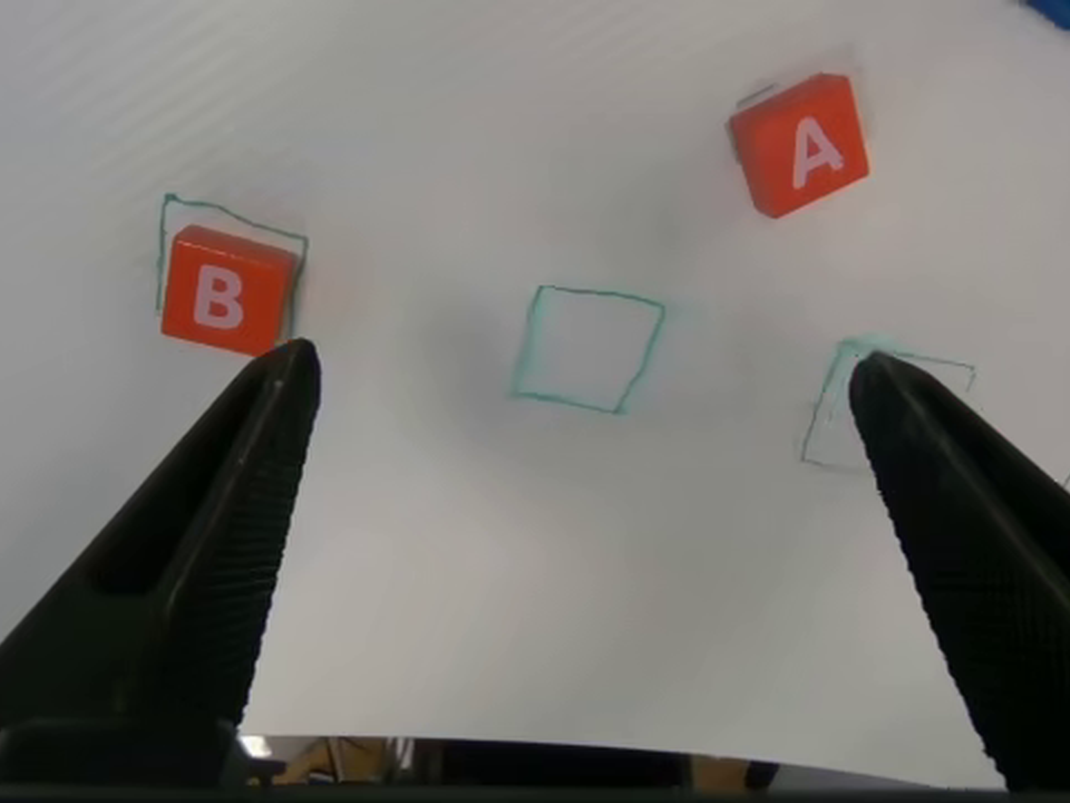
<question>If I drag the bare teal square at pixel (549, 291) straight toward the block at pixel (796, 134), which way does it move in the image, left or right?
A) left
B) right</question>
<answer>B) right</answer>
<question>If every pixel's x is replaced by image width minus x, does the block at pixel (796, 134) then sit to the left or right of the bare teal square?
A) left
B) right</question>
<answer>A) left</answer>
